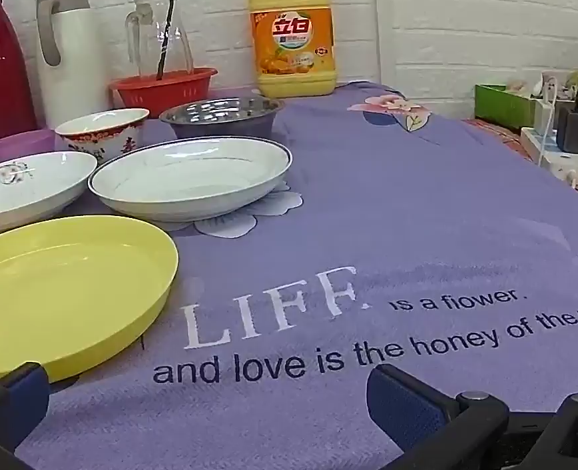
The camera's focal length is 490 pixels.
Does pixel [385, 339] appear closer to the camera than pixel [150, 149] in this picture? Write 1 for yes and 0 for no.

1

Of the two, pixel [331, 107] and pixel [454, 62], which is closest to the camera?

Pixel [331, 107].

Pixel [176, 347] is how far from the camera?

233 mm.

How far into the scene is pixel [334, 95], counting from the camera?

841 mm.

What's the distance to pixel [171, 195] from the camera position?

420 mm.

Between pixel [334, 95] and pixel [385, 339], what's the distance?

677 mm.

